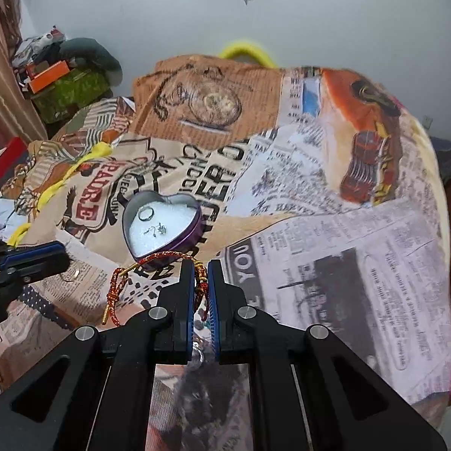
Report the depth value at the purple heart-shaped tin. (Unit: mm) 269
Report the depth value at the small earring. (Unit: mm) 271
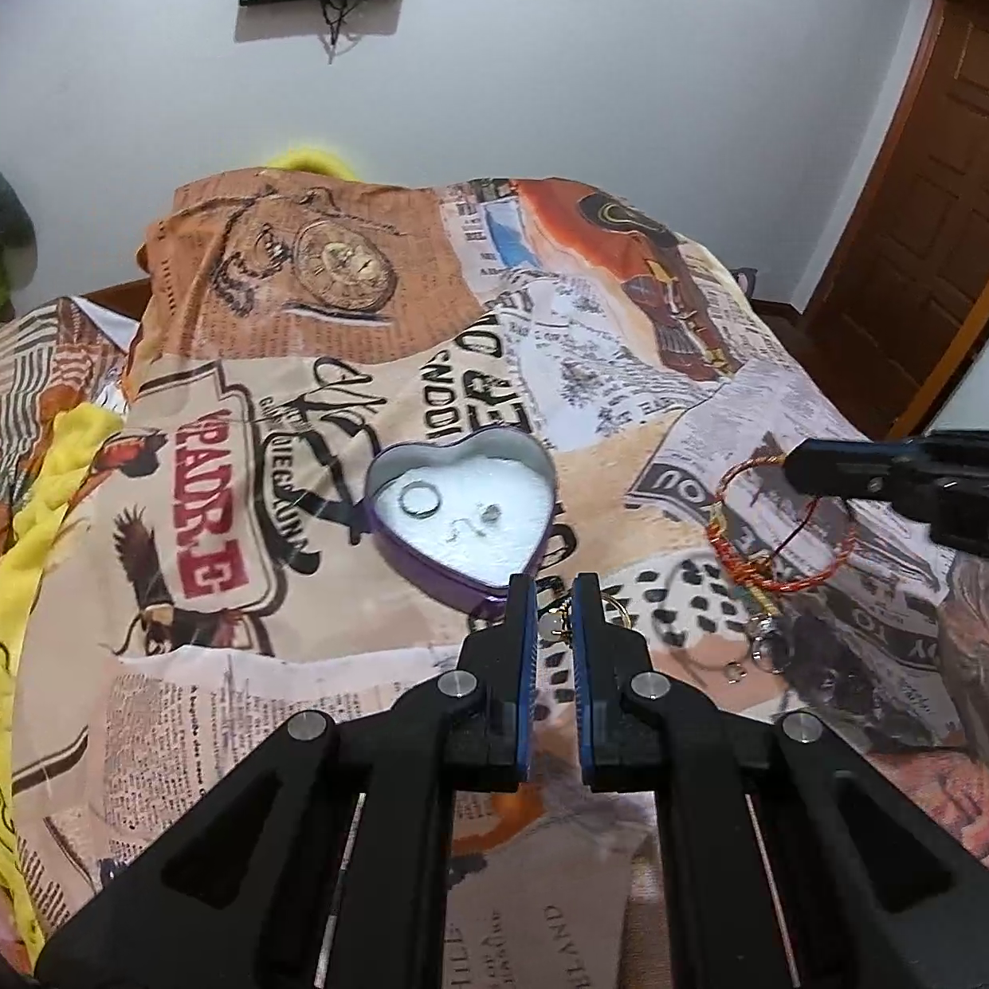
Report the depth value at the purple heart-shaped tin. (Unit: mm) 215
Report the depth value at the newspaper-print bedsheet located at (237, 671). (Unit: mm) 168
